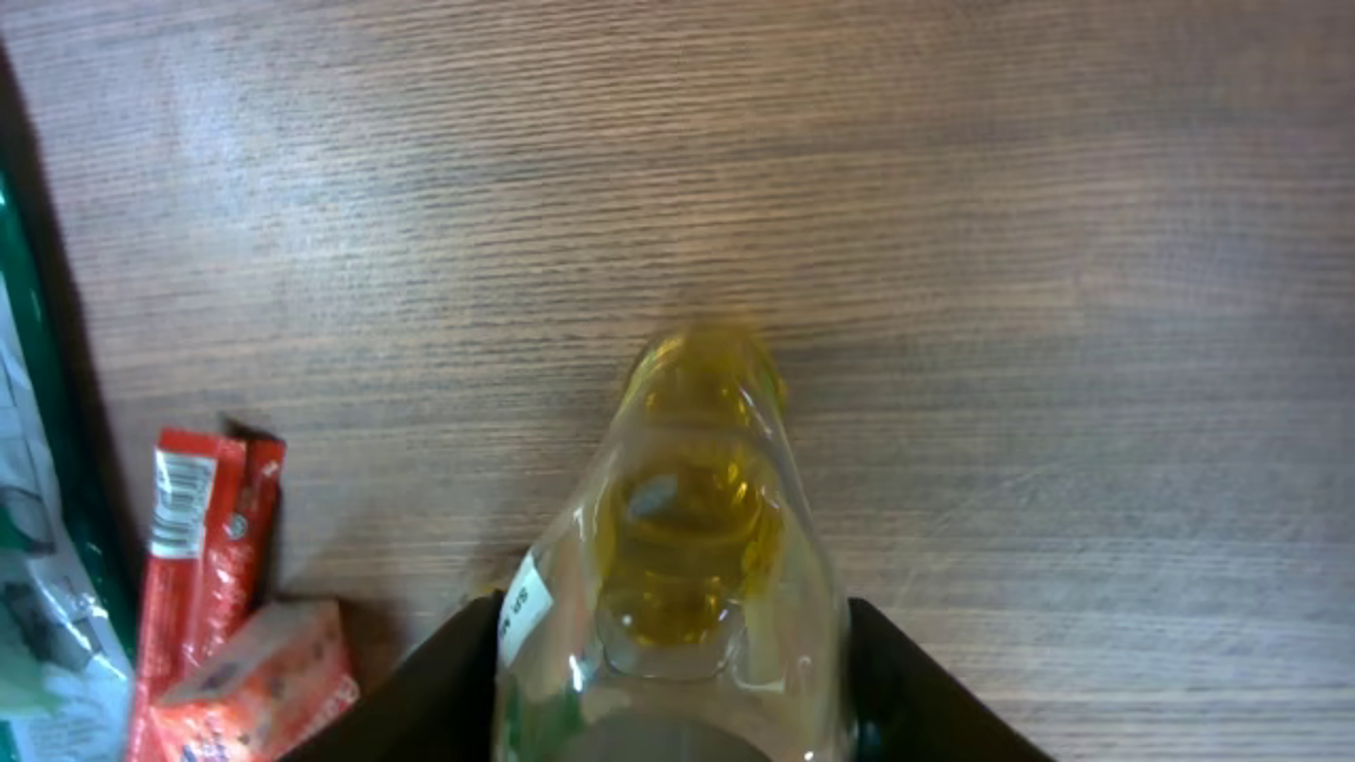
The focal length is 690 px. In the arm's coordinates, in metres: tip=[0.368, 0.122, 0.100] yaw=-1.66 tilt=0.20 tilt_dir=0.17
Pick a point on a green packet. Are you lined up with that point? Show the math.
Green packet: pixel (68, 625)
Spot straight below the gripper: (691, 421)
Gap right in the image ~ -0.200 m
Gap up in the image ~ -0.073 m
Image right, in the arm's axes = (cos(yaw), sin(yaw)) = (cos(-1.66), sin(-1.66)) = (-0.089, -0.996)
Image up, in the arm's axes = (-sin(yaw), cos(yaw)) = (0.996, -0.089)
Move = gap right * image right + gap up * image up = -0.200 * (-0.089, -0.996) + (-0.073) * (0.996, -0.089) = (-0.055, 0.206) m
New position = tip + move = (0.368, 0.122) + (-0.055, 0.206) = (0.313, 0.328) m
Length of the move = sqrt((-0.055)**2 + 0.206**2) = 0.213 m
Lined up (within 0.02 m)? 0.213 >= 0.02, so no
